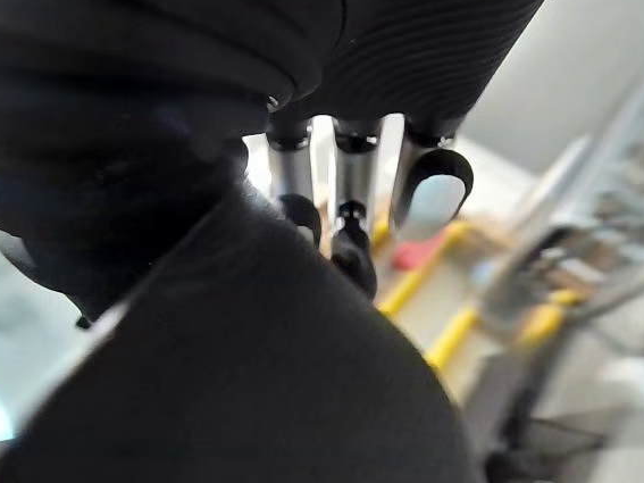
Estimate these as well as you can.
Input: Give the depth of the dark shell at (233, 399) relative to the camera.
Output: 48 millimetres
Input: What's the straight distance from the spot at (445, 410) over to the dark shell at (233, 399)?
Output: 40 millimetres
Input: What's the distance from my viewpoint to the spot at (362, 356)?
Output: 60 millimetres
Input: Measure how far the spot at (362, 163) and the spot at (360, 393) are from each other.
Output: 98 millimetres
